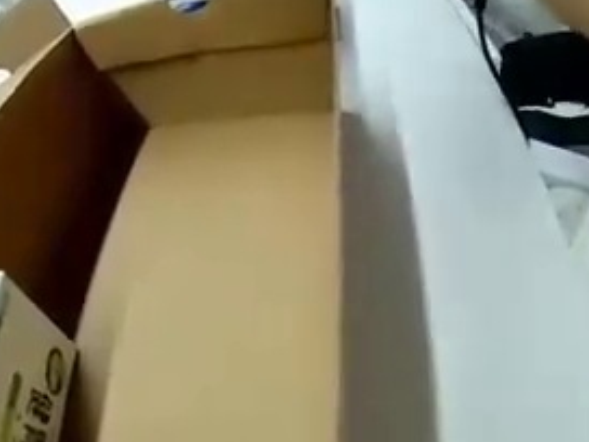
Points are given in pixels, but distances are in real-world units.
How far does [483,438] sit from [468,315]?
56mm

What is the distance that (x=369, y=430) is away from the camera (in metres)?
0.158

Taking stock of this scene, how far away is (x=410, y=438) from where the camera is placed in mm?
154

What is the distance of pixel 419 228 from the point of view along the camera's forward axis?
0.726 feet

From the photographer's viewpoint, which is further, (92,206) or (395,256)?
(92,206)

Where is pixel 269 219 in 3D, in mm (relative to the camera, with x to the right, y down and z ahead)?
(-12, -1, 227)

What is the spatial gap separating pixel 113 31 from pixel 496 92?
0.831 ft

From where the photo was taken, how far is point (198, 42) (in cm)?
25.1

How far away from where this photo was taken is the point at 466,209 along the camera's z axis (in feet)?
0.747

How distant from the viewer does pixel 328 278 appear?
0.656 feet

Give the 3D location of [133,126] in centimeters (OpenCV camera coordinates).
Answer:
(-10.8, -6.9, 29.7)

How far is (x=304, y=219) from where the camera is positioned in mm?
224

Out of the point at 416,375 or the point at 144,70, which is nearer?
the point at 416,375

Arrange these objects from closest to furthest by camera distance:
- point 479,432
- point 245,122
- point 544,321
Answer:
1. point 479,432
2. point 544,321
3. point 245,122

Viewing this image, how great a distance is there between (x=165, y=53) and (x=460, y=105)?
0.188m

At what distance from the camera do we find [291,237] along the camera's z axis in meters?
0.218

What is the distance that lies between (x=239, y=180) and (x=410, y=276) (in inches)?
4.14

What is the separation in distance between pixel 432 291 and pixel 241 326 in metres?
0.085

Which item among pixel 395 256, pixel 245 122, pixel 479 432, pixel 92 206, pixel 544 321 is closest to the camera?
pixel 479 432

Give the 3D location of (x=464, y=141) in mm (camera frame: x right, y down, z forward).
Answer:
(101, -52, 265)

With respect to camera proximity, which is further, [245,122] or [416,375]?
[245,122]

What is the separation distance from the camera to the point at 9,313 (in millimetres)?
143

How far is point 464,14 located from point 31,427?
473mm
